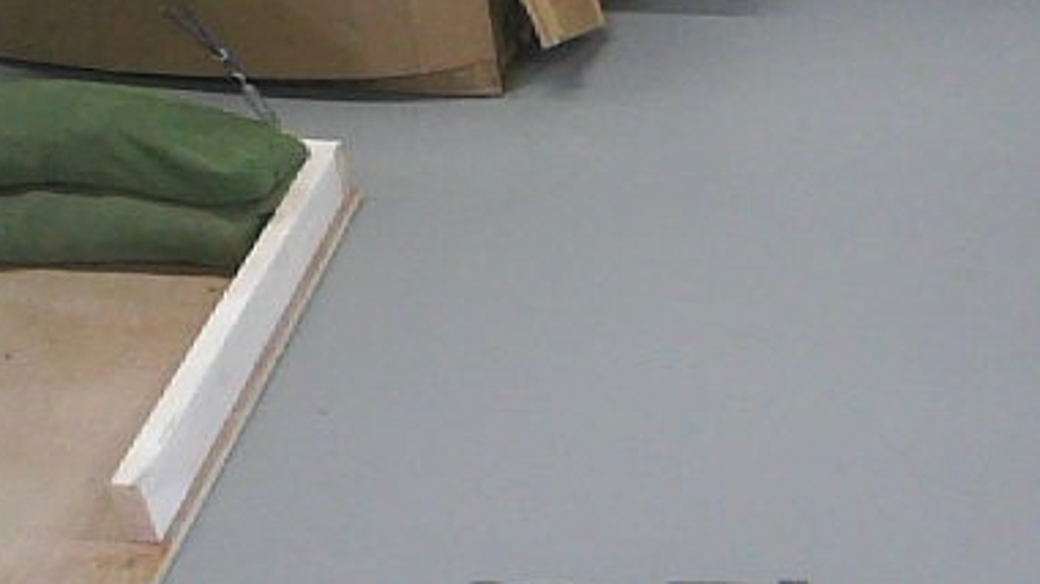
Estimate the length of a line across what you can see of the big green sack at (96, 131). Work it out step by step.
True size ≈ 14.0 cm
Opposite edges: (92, 190), (100, 82)
Size in the image = √((100 − 92)² + (190 − 82)²) = 108 px
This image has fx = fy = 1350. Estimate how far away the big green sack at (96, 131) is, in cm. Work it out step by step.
Depth = focal length × true size ÷ size in the image = 1350 × 14.0 ÷ 108 = 175.0 cm
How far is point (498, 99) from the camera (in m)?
2.087
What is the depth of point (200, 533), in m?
1.363
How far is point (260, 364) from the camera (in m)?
1.556
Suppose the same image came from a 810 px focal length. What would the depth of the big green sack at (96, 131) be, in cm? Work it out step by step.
Depth = focal length × true size ÷ size in the image = 810 × 14.0 ÷ 108 = 105.0 cm
